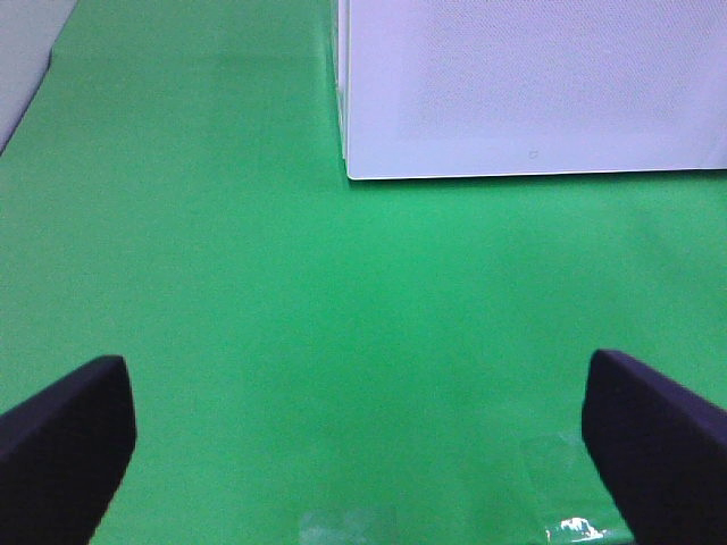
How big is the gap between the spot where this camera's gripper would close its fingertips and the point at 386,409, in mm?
286

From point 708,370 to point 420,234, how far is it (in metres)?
0.24

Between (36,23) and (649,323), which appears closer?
(649,323)

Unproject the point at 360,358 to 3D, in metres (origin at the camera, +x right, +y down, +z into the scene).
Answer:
(-0.001, 0.083, 0.421)

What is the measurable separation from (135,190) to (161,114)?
12.4 centimetres

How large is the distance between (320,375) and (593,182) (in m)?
0.34

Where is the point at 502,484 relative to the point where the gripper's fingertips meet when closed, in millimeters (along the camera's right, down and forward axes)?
(90, 120, 241)

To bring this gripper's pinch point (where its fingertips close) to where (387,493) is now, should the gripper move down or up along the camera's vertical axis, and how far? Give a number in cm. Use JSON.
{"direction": "down", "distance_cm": 12.3}

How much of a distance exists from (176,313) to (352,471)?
0.18 meters

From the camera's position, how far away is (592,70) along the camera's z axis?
46.8 cm

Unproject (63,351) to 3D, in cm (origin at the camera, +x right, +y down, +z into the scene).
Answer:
(-22.1, 7.7, 41.9)

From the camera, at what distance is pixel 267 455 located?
370 mm

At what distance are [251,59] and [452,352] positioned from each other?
1.529 ft

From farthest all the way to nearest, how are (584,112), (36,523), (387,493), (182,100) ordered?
(182,100) > (584,112) > (387,493) > (36,523)

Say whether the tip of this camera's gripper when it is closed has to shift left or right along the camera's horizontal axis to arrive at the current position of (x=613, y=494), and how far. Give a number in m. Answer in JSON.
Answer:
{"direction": "right", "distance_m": 0.049}

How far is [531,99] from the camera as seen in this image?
0.48 metres

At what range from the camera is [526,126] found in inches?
19.88

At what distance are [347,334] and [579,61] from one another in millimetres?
290

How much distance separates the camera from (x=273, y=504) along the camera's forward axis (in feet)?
1.15

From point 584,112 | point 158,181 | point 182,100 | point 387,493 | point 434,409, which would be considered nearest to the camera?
point 387,493

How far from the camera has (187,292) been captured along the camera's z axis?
0.46 metres

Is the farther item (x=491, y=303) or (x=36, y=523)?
(x=491, y=303)

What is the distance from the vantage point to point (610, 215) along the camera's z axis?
1.738 feet

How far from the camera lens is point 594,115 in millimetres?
502

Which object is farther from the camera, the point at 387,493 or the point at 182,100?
the point at 182,100

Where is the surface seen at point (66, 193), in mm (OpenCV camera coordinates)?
(-277, -51, 532)

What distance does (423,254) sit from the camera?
491mm
